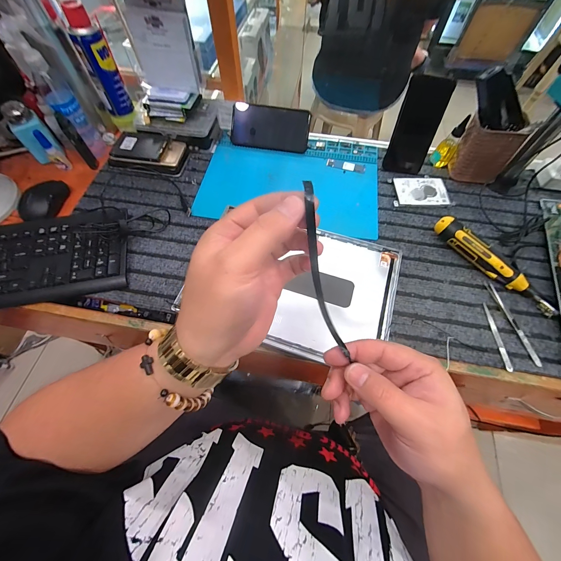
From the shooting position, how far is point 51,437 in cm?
23.6

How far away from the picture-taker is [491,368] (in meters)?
0.39

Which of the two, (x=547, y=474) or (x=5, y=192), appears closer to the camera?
(x=5, y=192)

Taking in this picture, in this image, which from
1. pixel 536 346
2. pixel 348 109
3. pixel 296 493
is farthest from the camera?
pixel 348 109

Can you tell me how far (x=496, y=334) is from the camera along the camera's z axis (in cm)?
41.0

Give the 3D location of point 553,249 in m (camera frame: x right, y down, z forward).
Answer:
(0.464, -0.053, 0.463)

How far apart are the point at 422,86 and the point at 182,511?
2.172ft

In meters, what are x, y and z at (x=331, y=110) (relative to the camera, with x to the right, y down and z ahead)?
(0.231, -0.777, 1.247)

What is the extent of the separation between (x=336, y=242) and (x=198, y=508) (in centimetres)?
39.8

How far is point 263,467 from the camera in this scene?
1.117ft

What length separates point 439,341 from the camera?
0.40 metres

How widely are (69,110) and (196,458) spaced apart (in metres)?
0.62

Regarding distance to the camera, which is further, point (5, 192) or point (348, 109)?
point (348, 109)

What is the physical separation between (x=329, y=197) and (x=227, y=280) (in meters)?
0.41

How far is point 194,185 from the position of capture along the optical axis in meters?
0.54

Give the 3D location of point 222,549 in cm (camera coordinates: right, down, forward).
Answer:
(-4.8, 22.1, 22.4)

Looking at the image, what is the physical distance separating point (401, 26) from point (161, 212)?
0.99 meters

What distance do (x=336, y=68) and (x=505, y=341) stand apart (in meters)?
1.12

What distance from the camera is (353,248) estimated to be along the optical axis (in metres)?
0.47

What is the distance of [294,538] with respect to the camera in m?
0.27

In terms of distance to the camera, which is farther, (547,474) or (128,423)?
(547,474)

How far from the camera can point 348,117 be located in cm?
125.1

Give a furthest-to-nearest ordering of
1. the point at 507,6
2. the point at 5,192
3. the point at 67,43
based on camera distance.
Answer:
the point at 507,6 → the point at 5,192 → the point at 67,43
